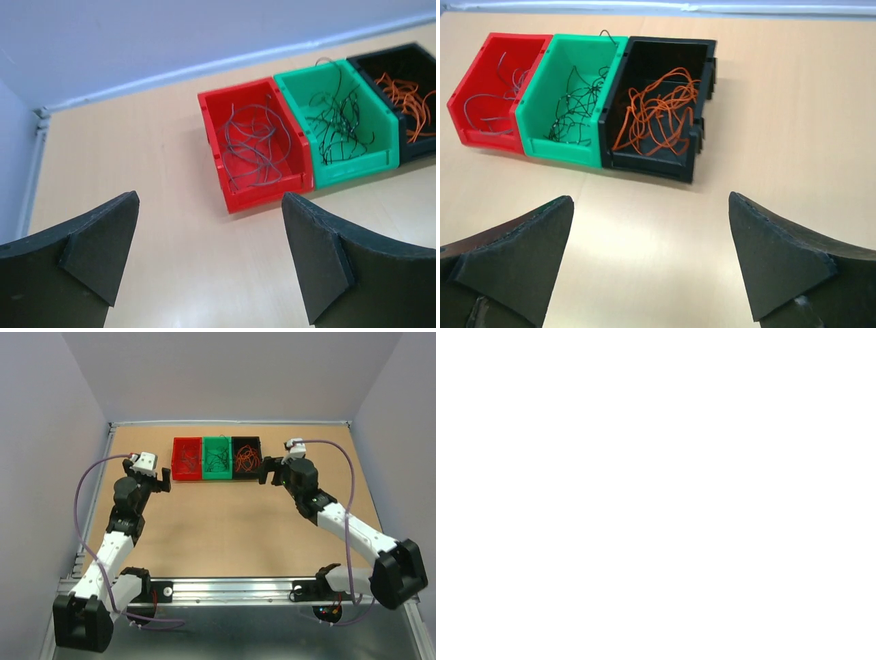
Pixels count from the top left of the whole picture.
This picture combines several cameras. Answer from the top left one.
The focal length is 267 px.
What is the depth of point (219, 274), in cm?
33.4
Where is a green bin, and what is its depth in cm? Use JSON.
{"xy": [355, 167], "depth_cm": 35.4}
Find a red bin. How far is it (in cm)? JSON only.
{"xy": [267, 194], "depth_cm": 35.3}
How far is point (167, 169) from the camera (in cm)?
43.5
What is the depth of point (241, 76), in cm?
54.3
